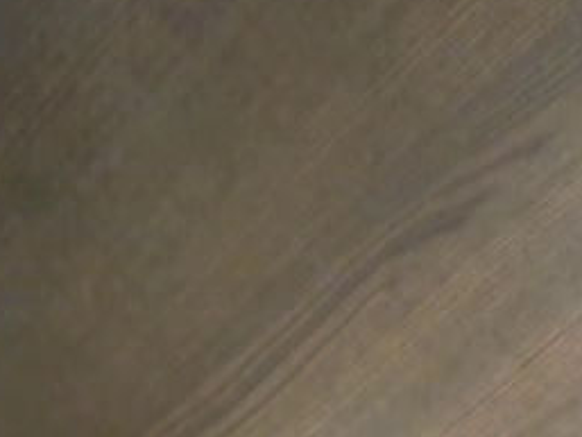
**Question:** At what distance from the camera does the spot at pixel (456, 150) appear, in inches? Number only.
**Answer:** 13.3

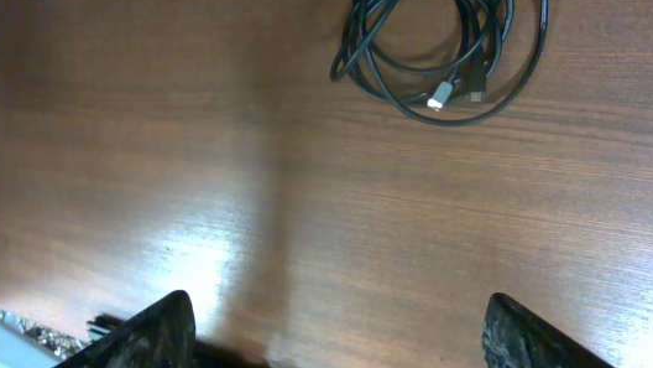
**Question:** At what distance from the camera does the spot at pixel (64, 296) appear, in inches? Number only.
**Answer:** 26.7

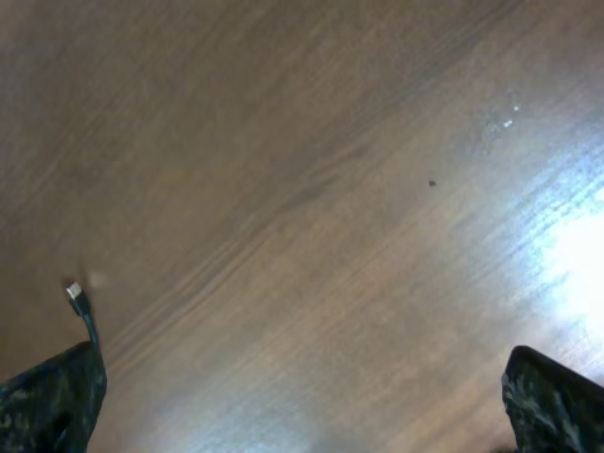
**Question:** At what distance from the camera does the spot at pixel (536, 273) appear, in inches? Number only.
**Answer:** 13.8

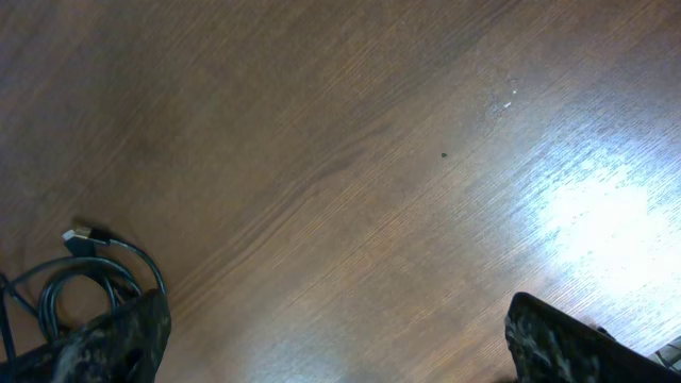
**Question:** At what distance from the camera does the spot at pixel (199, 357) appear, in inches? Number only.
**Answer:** 16.3

